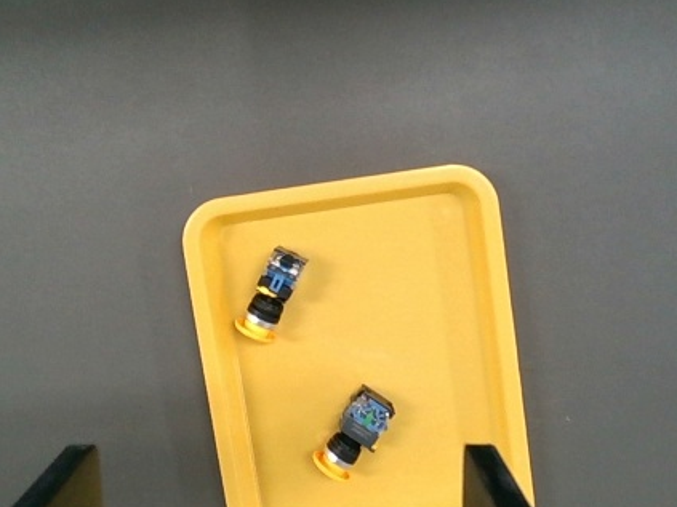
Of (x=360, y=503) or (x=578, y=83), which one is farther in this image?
(x=360, y=503)

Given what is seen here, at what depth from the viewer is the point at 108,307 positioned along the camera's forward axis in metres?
0.562

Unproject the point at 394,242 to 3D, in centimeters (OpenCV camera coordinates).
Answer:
(4.8, -1.0, 54.7)

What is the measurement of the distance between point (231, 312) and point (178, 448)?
142 millimetres

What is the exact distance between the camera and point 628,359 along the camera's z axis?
21.89 inches

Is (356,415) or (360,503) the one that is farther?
(360,503)

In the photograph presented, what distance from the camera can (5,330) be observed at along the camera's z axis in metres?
0.567

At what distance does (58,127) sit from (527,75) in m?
0.416

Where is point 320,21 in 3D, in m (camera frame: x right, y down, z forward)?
(-0.016, -0.201, 0.533)

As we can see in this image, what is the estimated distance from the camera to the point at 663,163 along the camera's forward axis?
539 millimetres

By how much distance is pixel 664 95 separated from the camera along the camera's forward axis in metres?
0.534

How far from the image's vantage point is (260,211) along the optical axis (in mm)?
532

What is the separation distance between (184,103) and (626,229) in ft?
1.316

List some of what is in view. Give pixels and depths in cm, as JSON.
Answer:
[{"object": "yellow tray", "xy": [346, 191], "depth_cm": 52.2}]

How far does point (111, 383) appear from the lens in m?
0.569

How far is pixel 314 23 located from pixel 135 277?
0.911ft

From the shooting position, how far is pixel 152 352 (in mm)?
566

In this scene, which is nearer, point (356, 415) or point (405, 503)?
point (356, 415)
